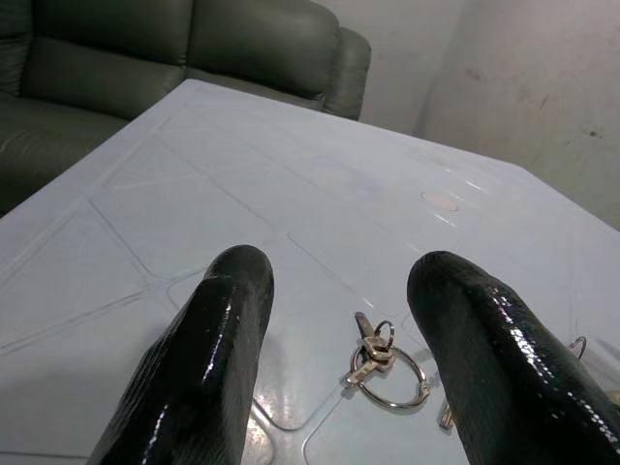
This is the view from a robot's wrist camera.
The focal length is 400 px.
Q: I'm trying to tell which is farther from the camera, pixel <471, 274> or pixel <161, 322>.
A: pixel <161, 322>
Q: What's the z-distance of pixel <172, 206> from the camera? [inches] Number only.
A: 12.0
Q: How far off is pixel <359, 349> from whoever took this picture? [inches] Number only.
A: 8.6
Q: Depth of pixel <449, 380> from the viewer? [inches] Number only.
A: 3.3
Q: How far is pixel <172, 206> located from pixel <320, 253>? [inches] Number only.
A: 4.7
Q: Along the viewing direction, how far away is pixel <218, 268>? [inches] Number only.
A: 3.4
